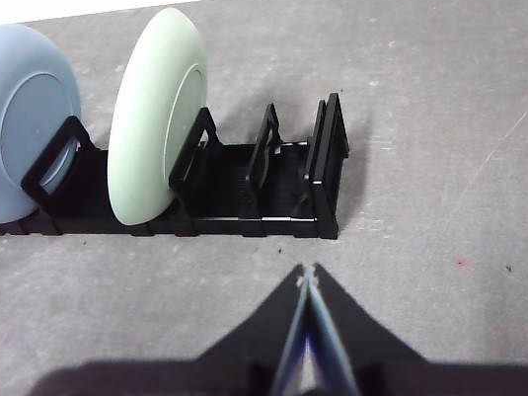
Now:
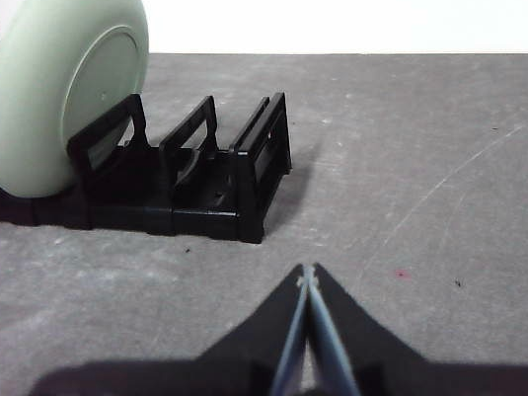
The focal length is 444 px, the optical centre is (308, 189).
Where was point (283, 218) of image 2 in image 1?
[352, 210]
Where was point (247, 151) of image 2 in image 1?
[320, 179]
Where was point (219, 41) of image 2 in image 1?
out of view
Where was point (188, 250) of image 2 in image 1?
[279, 250]
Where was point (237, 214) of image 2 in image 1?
[315, 219]
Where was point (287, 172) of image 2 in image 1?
[346, 156]
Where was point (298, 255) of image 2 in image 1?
[370, 249]
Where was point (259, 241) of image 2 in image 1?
[335, 237]
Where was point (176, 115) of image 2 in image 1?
[229, 90]
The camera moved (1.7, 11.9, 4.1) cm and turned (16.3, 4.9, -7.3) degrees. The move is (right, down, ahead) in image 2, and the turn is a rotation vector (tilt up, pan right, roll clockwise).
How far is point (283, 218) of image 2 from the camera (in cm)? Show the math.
In image 1: (352, 210)
Lens distortion: small
Corrected for the turn = (352, 210) rotated by (-16.3, -4.9, 7.3) degrees = (304, 345)
Parallax in y = 345 - 218 = 127 px
Pixels from centre = 345 - 189 = 156 px
Depth = (focal length × move down - pixels from centre × move ahead) / parallax = (444 × 11.9 - 156 × 4.1) / 127 = (5283.6 - 639.6) / 127 = 4644 / 127 = 36.6 cm
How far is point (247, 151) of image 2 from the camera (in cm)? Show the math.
In image 1: (320, 179)
Lens distortion: small
Corrected for the turn = (320, 179) rotated by (-16.3, -4.9, 7.3) degrees = (275, 307)
Parallax in y = 307 - 151 = 156 px
Pixels from centre = 307 - 189 = 118 px
Depth = (focal length × move down - pixels from centre × move ahead) / parallax = (444 × 11.9 - 118 × 4.1) / 156 = (5283.6 - 483.8) / 156 = 4799.8 / 156 = 30.8 cm
